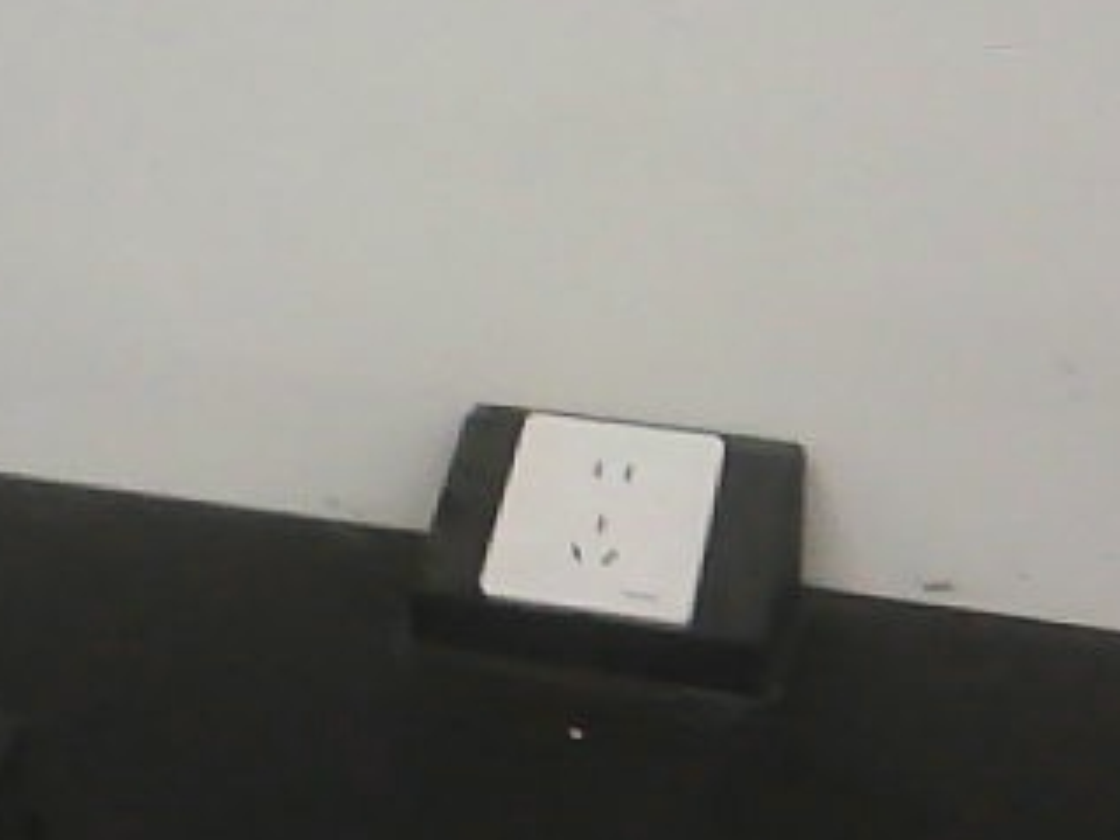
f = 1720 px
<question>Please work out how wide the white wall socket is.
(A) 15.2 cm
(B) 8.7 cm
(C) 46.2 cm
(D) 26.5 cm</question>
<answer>B</answer>
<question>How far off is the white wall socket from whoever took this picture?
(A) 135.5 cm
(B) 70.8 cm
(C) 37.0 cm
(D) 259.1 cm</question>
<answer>B</answer>
